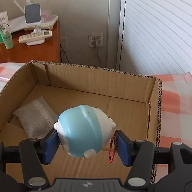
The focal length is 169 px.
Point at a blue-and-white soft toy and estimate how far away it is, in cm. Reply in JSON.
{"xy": [82, 131], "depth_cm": 12.0}
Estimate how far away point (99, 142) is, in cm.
12.4
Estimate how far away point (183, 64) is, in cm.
40.3
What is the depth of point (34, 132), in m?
0.253
